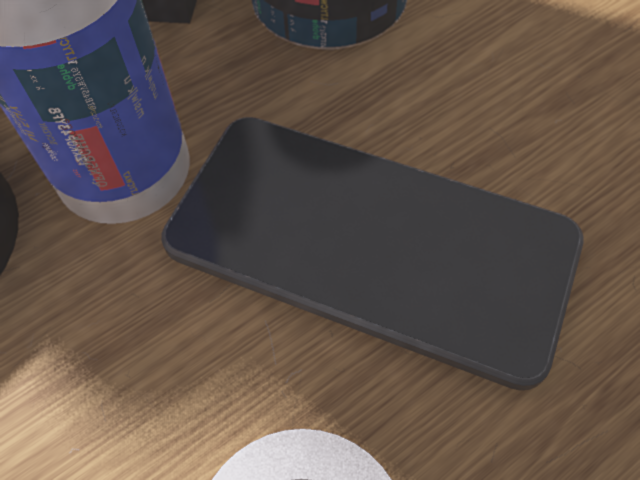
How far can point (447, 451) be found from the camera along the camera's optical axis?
0.21 metres

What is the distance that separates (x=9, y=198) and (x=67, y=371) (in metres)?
0.07

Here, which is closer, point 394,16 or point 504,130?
point 504,130

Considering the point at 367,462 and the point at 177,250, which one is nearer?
the point at 367,462

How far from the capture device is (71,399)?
0.727ft

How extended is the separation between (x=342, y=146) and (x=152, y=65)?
81 mm

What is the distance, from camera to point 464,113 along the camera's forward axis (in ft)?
0.92

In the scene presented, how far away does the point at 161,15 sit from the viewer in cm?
30.9

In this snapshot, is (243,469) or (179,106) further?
(179,106)

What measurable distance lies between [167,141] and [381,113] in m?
0.09

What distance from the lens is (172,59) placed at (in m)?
0.30

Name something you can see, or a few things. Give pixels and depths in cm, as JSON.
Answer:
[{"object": "phone", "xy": [382, 249], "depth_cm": 23.8}]

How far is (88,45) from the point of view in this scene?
186 millimetres

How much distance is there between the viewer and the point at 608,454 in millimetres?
208

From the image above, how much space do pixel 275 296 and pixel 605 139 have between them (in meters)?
0.15

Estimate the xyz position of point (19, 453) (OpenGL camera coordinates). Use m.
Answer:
(-0.097, -0.069, -0.213)

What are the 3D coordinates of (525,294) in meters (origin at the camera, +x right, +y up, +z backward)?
(0.071, -0.019, -0.228)

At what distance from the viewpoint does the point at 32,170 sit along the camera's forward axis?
0.27 meters
